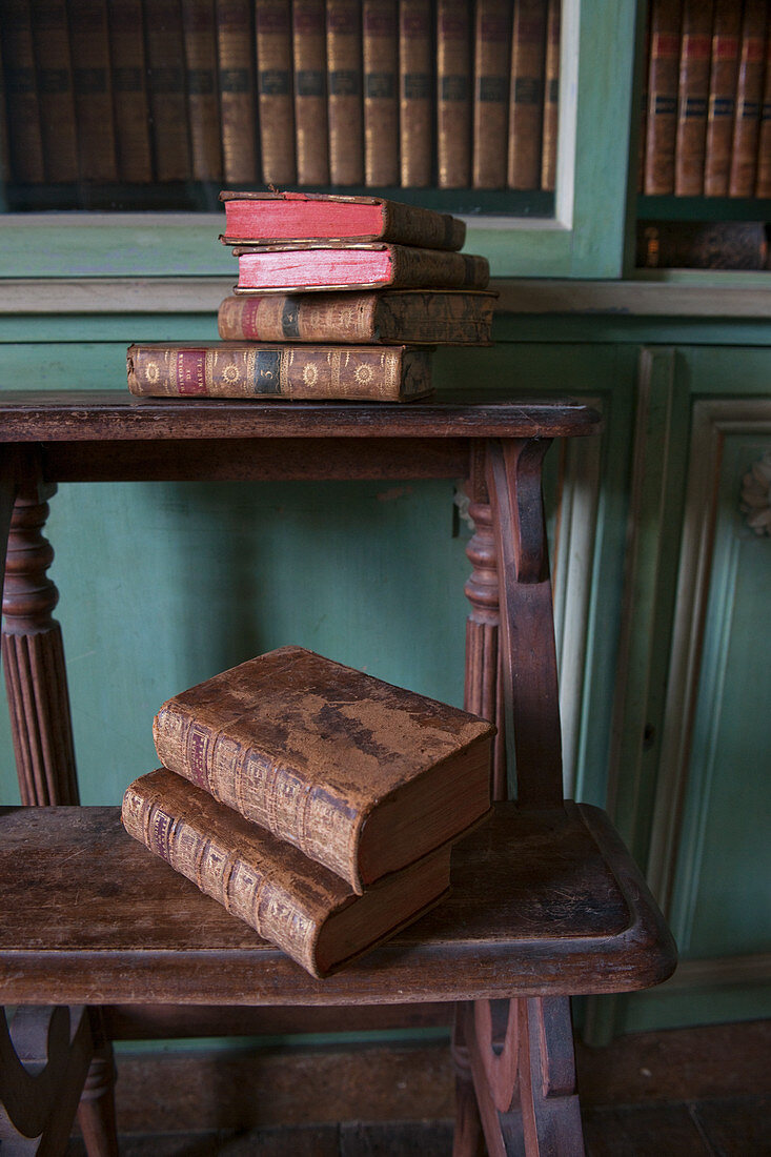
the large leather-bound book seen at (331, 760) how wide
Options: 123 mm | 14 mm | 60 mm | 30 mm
123 mm
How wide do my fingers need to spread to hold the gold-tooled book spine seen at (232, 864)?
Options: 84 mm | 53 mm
53 mm
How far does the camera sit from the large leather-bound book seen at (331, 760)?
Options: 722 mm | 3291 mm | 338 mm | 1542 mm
722 mm
